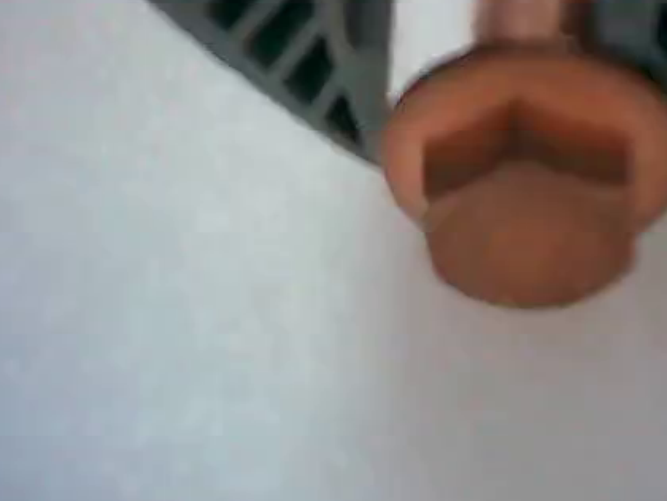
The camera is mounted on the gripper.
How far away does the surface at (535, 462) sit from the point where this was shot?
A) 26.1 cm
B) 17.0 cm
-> B) 17.0 cm
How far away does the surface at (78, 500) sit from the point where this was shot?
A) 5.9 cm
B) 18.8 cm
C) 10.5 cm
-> B) 18.8 cm
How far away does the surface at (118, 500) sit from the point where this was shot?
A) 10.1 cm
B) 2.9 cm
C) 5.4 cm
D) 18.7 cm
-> D) 18.7 cm
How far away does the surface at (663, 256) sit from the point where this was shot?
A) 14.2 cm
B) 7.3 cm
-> A) 14.2 cm
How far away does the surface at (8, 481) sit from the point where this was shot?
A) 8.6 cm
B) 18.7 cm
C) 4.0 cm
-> B) 18.7 cm
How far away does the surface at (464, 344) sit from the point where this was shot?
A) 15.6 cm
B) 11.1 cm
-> A) 15.6 cm
